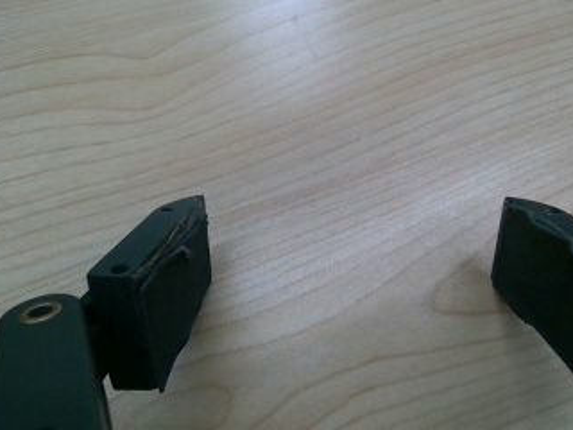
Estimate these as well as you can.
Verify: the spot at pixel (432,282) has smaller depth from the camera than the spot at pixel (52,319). Nope
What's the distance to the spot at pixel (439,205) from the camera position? 11.0 centimetres
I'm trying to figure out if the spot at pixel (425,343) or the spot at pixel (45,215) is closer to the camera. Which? The spot at pixel (425,343)
